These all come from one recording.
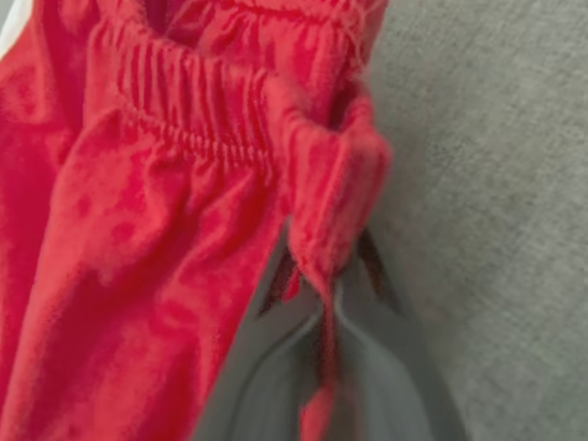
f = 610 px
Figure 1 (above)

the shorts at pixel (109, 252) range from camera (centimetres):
12.3
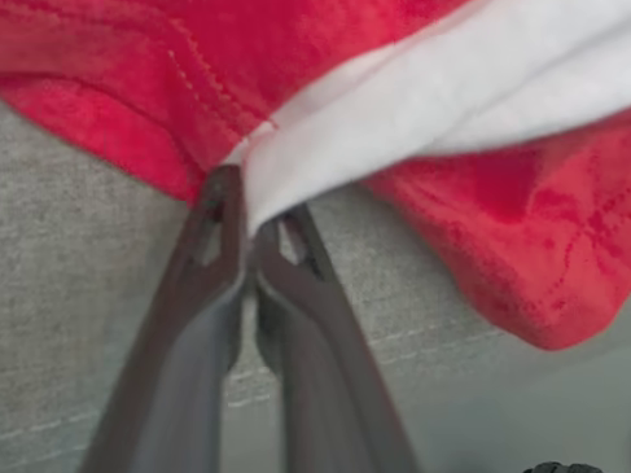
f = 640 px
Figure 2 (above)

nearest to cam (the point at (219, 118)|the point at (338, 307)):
point at (338, 307)
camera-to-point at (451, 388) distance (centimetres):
16.2
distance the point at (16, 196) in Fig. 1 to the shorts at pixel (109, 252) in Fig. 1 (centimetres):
4.6
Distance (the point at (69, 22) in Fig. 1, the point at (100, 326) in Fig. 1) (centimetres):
7.1
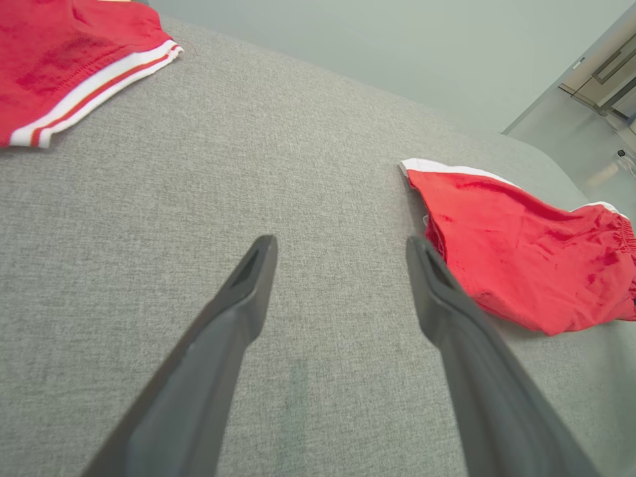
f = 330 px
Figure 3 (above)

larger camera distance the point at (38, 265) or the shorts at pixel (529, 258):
shorts at pixel (529, 258)
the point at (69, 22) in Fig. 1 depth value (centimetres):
14.1
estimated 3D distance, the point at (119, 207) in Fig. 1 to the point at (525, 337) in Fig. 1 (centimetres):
8.0
